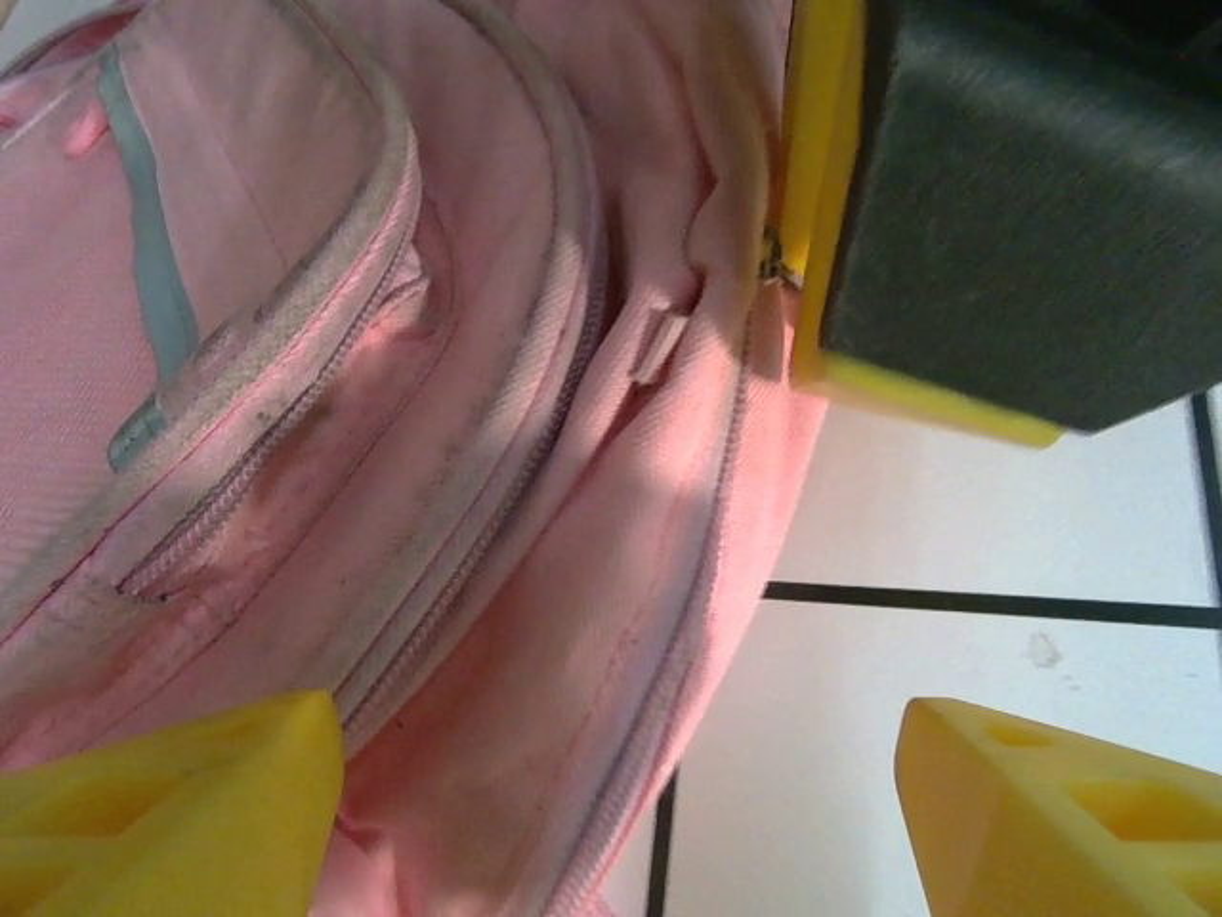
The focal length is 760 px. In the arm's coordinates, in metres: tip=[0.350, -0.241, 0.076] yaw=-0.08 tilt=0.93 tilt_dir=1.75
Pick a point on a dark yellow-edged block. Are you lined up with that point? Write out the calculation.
Dark yellow-edged block: pixel (1012, 191)
Spot straight below the gripper: (726, 764)
Error right in the image ~ 0.049 m
Error up in the image ~ 0.041 m
Image right, in the arm's axes = (cos(yaw), sin(yaw)) = (cos(-0.08), sin(-0.08)) = (0.997, -0.080)
Image up, in the arm's axes = (-sin(yaw), cos(yaw)) = (0.080, 0.997)
Move = error right * image right + error up * image up = 0.049 * (0.997, -0.080) + 0.041 * (0.080, 0.997) = (0.052, 0.037) m
Target = tip + move = (0.350, -0.241) + (0.052, 0.037) = (0.402, -0.204) m
Distance to move = sqrt(0.052**2 + 0.037**2) = 0.064 m
Lined up (within 0.02 m)? 0.064 >= 0.02, so no
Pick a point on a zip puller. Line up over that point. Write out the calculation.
Zip puller: pixel (774, 258)
Spot straight below the gripper: (726, 764)
Error right in the image ~ 0.026 m
Error up in the image ~ 0.063 m
Image right, in the arm's axes = (cos(yaw), sin(yaw)) = (cos(-0.08), sin(-0.08)) = (0.997, -0.080)
Image up, in the arm's axes = (-sin(yaw), cos(yaw)) = (0.080, 0.997)
Move = error right * image right + error up * image up = 0.026 * (0.997, -0.080) + 0.063 * (0.080, 0.997) = (0.031, 0.061) m
Target = tip + move = (0.350, -0.241) + (0.031, 0.061) = (0.381, -0.180) m
Distance to move = sqrt(0.031**2 + 0.061**2) = 0.068 m
Lined up before moving (within 0.02 m)? 0.068 >= 0.02, so no
